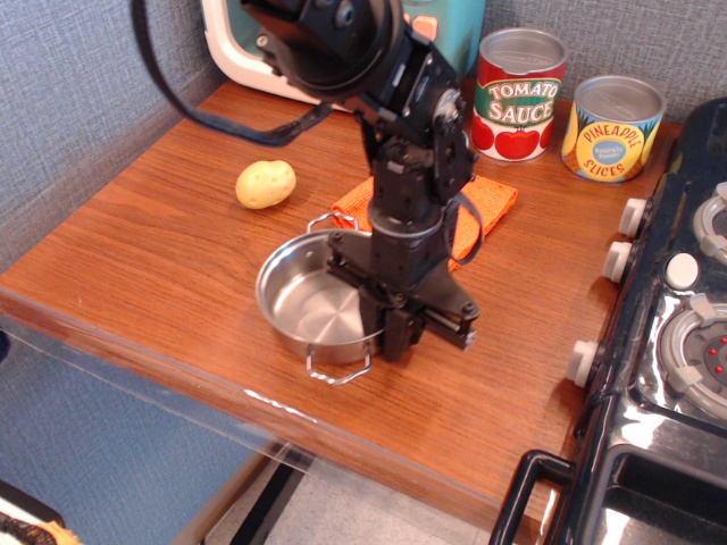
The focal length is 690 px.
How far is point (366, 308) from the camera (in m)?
0.404
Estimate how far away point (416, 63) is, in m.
0.279
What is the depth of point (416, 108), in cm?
28.5
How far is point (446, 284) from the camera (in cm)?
38.8
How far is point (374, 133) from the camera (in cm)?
31.7
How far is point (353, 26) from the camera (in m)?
0.231
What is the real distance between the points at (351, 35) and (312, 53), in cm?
1.5
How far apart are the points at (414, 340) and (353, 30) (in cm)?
20.6
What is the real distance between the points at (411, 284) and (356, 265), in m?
0.040
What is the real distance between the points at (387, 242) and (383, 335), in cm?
7.7
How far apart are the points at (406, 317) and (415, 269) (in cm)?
3.2
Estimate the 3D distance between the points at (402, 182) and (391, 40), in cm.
11.1
